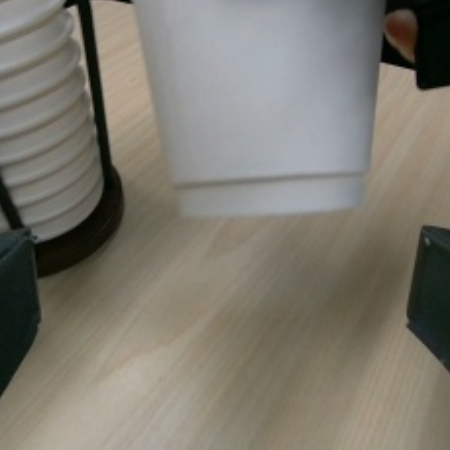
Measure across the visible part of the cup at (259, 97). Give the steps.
Actual span ≈ 6.1 cm
Opposite edges: (154, 97), (374, 97)
Apparent span = 374 − 154 = 220 px
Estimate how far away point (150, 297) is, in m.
0.21
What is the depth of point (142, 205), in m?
0.26
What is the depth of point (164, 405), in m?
0.18
